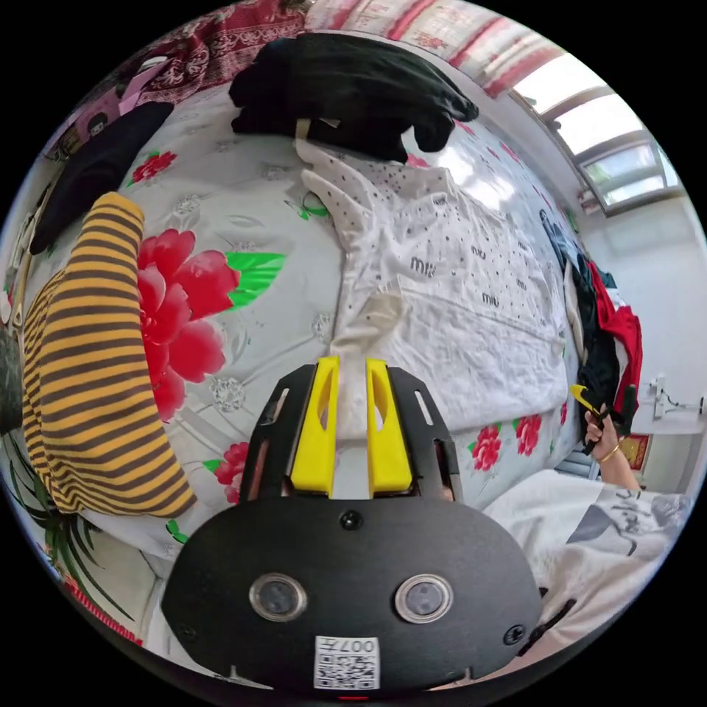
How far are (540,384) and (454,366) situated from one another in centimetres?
41.7

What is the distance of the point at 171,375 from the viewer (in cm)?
21.0

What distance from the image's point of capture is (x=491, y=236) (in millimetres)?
464

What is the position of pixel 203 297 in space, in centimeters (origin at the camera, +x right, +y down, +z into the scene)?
(-21.0, -8.4, 23.0)

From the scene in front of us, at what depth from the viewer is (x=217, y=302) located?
0.237m

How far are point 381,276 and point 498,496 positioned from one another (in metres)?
0.599

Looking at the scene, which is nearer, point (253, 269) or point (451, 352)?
point (253, 269)

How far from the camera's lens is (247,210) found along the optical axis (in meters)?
0.254

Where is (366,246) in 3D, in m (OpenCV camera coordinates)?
(0.016, -0.191, 0.320)

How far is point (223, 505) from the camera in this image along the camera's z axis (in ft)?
0.696

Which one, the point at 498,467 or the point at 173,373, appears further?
the point at 498,467

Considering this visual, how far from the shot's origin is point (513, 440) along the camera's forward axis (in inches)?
16.98

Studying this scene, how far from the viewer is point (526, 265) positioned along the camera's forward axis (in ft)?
1.723

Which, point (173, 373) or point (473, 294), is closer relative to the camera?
point (173, 373)

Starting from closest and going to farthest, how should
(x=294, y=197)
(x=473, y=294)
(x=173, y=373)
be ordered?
(x=173, y=373) < (x=294, y=197) < (x=473, y=294)

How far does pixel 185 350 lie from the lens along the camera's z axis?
219mm

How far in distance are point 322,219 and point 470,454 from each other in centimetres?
52.9

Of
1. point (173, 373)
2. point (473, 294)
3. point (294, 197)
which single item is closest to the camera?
point (173, 373)

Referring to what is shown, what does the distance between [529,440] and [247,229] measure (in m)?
0.846

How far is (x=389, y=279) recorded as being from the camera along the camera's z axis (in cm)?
33.0

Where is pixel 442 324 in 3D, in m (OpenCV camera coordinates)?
(0.156, -0.064, 0.358)

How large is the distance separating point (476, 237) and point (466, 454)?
0.520 meters

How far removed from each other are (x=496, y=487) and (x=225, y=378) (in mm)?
626
